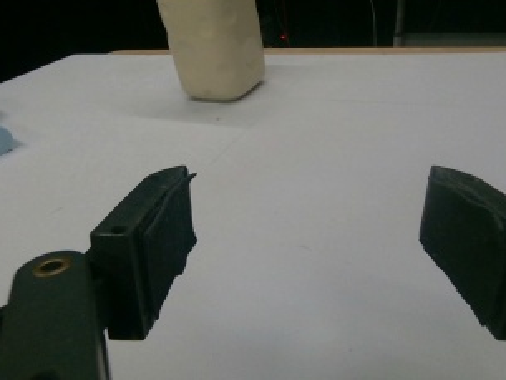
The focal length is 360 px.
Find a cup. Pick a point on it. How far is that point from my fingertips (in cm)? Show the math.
Where the fingertips would meet: pixel (306, 201), depth ≈ 11.2 cm
Cup: pixel (206, 10), depth ≈ 33.2 cm
Forward = object depth - fingertip depth = 33.2 - 11.2 = 22.0 cm
Right of the fingertips ≈ -7.5 cm
Down from the fingertips ≈ -16.4 cm
Total distance = sqrt(forward^2 + right^2 + down^2) = sqrt(22.0^2 + (-7.5)^2 + (-16.4)^2) = 28.4 cm
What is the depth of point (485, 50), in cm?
47.4
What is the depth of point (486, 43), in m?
1.51
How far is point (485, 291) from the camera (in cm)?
7.7
